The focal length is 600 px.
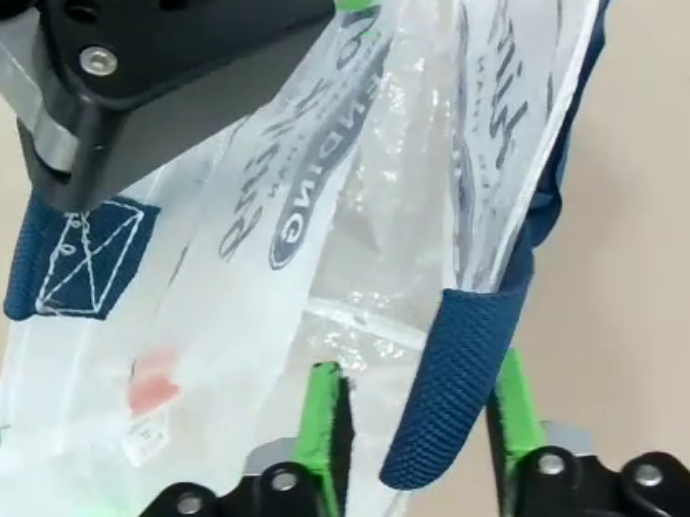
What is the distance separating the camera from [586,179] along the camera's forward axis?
347 mm

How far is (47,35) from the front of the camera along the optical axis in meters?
0.09

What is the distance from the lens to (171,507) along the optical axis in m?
0.10

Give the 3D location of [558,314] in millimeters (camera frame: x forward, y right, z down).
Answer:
(358, 132, 34)

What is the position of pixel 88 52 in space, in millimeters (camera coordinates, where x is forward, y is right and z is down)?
(86, -40, -33)

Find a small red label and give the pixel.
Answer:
(153,385)

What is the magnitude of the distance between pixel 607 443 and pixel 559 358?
67 millimetres

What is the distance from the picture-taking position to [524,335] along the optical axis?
0.36 meters

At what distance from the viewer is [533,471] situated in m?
0.10

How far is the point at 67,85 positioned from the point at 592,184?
32.7 cm

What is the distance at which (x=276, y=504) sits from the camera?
9.3 centimetres

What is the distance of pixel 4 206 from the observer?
18.44 inches

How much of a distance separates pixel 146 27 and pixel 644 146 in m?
0.33

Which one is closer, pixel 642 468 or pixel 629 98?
pixel 642 468

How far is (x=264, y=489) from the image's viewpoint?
0.318ft

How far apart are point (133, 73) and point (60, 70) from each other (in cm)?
1.2

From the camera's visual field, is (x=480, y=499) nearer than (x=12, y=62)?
No
